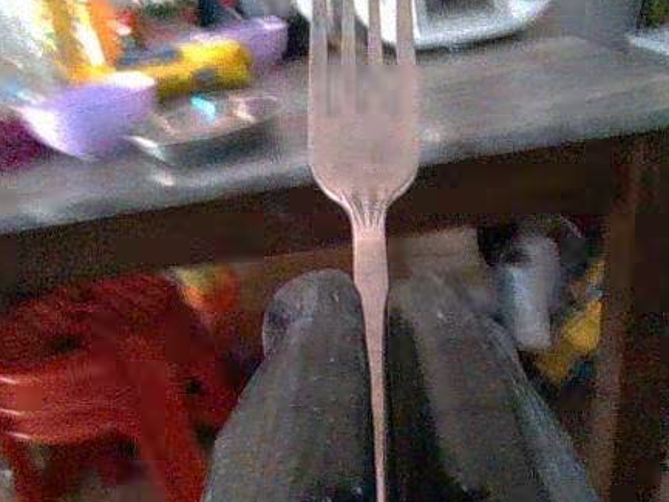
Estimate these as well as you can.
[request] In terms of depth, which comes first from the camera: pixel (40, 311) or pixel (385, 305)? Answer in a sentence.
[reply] From the camera's viewpoint, the closer of pixel (40, 311) and pixel (385, 305) is pixel (385, 305).
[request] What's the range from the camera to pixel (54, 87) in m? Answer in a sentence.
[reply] From the look of it, pixel (54, 87) is 1.098 m from the camera.
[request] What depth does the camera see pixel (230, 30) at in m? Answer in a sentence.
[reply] The camera's distance to pixel (230, 30) comes out to 1.047 m.
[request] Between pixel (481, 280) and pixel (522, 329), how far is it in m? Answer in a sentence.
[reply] Going straight from pixel (522, 329) to pixel (481, 280) covers 0.128 m.
